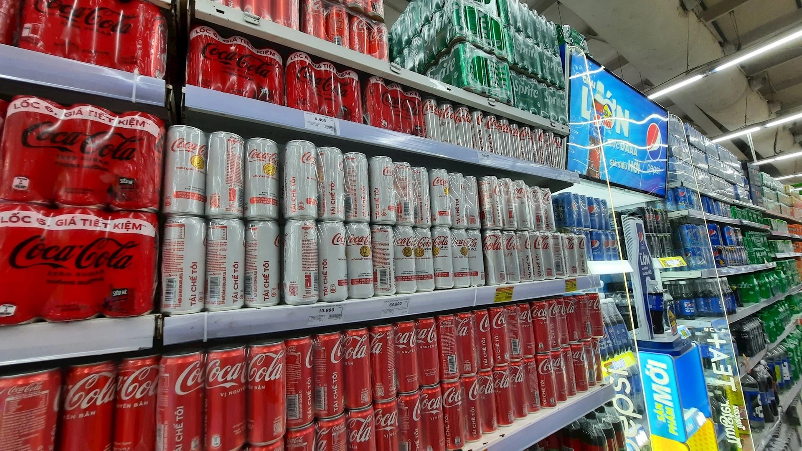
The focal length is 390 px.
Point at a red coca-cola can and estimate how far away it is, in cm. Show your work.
Location: (225, 397)
Endpoints: (224, 449), (227, 344)
Apparent size = √((227 - 224)² + (449 - 344)²) = 105 px
True size ≈ 14.9 cm
Distance from the camera = focal length · true size / apparent size = 390 · 14.9 / 105 = 55.3 cm
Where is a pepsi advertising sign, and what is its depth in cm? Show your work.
Location: (614, 129)
Endpoints: (569, 54), (661, 196)
Apparent size = √((661 - 569)² + (196 - 54)²) = 169 px
True size ≈ 73.0 cm
Distance from the camera = focal length · true size / apparent size = 390 · 73.0 / 169 = 168.5 cm
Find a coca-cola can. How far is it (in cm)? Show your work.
Location: (266, 391)
Endpoints: (265, 444), (268, 340)
Apparent size = √((268 - 265)² + (444 - 340)²) = 104 px
True size ≈ 15.6 cm
Distance from the camera = focal length · true size / apparent size = 390 · 15.6 / 104 = 58.5 cm
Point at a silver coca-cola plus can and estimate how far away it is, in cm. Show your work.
Location: (183, 265)
Endpoints: (181, 313), (185, 216)
Apparent size = √((185 - 181)² + (313 - 216)²) = 97 px
True size ≈ 14.1 cm
Distance from the camera = focal length · true size / apparent size = 390 · 14.1 / 97 = 56.7 cm
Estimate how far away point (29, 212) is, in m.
0.49
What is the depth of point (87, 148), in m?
0.53
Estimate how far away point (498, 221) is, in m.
0.96
